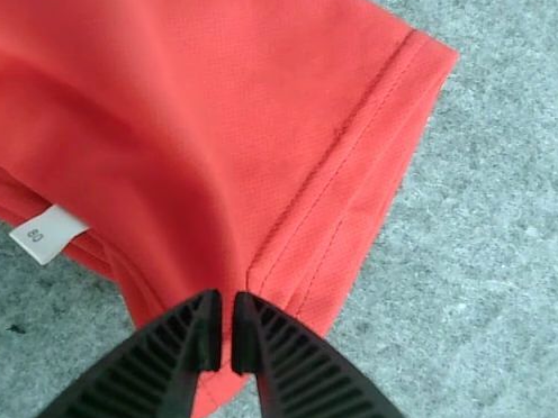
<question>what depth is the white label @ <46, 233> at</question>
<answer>146 mm</answer>
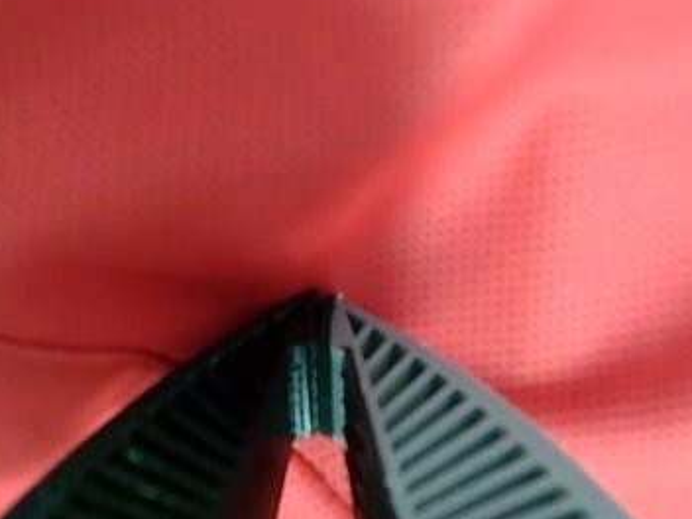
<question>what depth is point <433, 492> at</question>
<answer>91 mm</answer>
